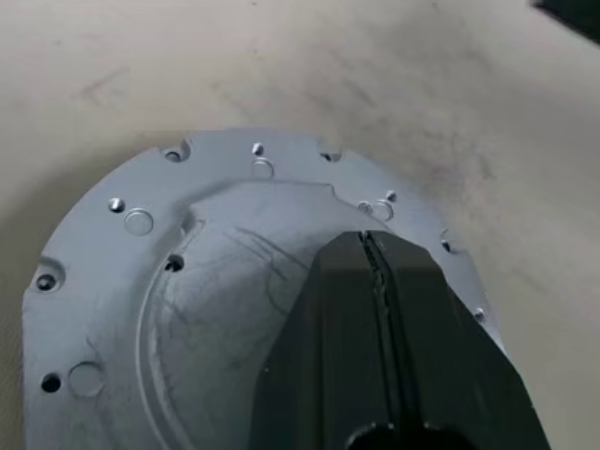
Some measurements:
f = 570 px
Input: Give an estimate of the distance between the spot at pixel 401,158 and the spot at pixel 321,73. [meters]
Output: 0.038 m.
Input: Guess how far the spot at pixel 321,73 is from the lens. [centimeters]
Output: 18.5 cm.
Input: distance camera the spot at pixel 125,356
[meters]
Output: 0.090 m.
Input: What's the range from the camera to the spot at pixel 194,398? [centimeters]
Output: 8.9 cm.
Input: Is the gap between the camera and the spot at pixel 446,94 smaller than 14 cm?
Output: No.
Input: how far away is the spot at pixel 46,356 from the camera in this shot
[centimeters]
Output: 8.7 cm.
